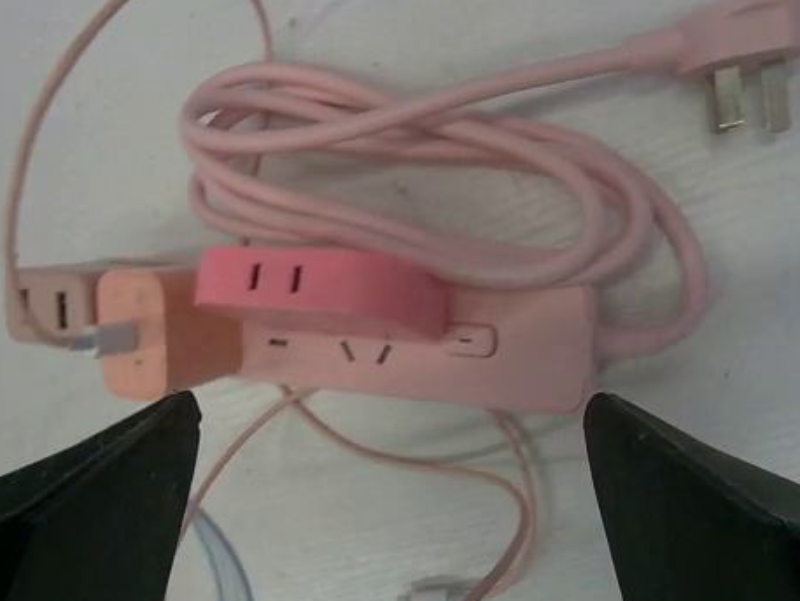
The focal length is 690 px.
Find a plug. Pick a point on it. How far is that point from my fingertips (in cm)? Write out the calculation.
Where the fingertips would meet: at (391, 411), depth ≈ 14.9 cm
Plug: at (755, 32), depth ≈ 18.3 cm
Forward = object depth − fingertip depth = 18.3 − 14.9 = 3.4 cm
Right of the fingertips ≈ 9.8 cm
Down from the fingertips ≈ -9.7 cm
Straight-line distance = √(forward² + right² + down²) = √(3.4² + 9.8² + (-9.7)²) = 14.2 cm
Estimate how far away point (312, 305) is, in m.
0.175
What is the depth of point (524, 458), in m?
0.249
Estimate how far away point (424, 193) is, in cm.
25.6
